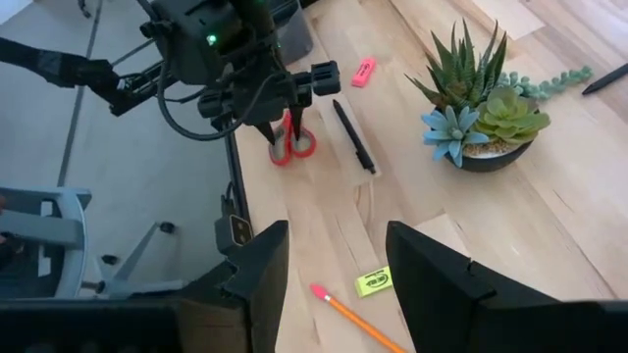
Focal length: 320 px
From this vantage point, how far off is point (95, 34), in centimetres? 321.0
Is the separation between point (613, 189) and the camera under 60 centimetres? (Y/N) Y
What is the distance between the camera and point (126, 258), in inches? 64.1
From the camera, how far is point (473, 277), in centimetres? 6.7
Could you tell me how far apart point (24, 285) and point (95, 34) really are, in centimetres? 320.0
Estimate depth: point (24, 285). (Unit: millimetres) 920
